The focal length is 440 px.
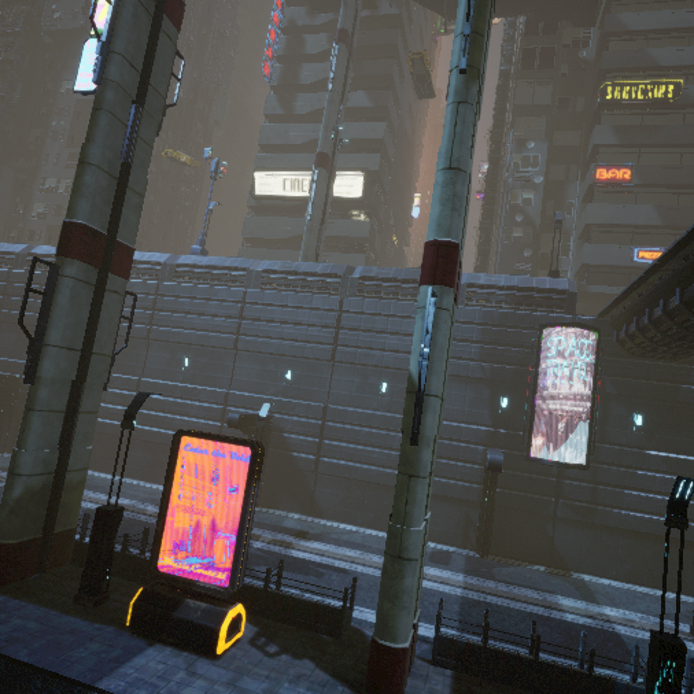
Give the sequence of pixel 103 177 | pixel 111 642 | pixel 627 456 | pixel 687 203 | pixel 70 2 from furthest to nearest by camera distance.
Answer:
pixel 70 2
pixel 687 203
pixel 627 456
pixel 103 177
pixel 111 642

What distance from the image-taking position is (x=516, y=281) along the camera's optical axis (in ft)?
73.8

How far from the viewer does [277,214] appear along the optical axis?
41853 millimetres

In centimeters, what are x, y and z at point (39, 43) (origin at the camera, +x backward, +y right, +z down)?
(-5470, -3512, -3490)

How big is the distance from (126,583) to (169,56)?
56.4 feet

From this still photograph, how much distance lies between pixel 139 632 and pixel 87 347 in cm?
801

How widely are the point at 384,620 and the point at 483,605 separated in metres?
7.12

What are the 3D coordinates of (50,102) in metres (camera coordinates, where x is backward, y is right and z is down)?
(-54.75, -34.09, -28.30)

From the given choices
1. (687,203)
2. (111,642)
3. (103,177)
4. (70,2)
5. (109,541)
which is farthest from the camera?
(70,2)

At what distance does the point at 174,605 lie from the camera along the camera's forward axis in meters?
10.6

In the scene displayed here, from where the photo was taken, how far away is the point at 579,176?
110 feet

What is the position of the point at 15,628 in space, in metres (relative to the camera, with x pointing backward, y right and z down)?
(-10.50, -7.54, 6.48)

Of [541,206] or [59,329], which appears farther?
[541,206]

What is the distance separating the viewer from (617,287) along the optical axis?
28990 mm

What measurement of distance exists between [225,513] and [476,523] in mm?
12274

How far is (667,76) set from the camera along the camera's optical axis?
3067 centimetres

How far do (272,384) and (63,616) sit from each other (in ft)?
48.7

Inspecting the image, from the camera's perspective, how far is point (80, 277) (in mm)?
13520

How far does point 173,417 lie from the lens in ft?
86.4

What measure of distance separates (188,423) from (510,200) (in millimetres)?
28152

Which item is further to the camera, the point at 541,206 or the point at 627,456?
the point at 541,206

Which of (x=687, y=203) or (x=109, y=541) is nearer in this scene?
(x=109, y=541)

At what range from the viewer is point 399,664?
9.00 m
